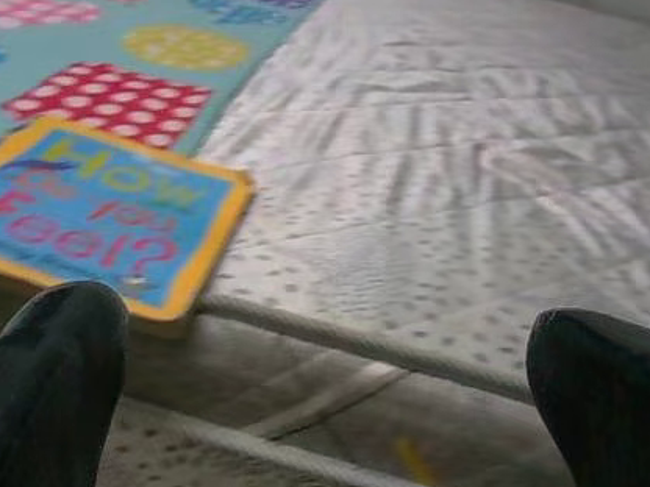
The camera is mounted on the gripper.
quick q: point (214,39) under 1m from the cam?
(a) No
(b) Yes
(b)
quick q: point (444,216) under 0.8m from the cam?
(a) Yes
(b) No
(a)
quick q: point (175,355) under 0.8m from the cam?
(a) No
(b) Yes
(b)
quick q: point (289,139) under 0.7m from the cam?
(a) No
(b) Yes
(b)
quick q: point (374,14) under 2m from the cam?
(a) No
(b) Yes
(b)
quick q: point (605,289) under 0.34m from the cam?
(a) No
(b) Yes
(a)
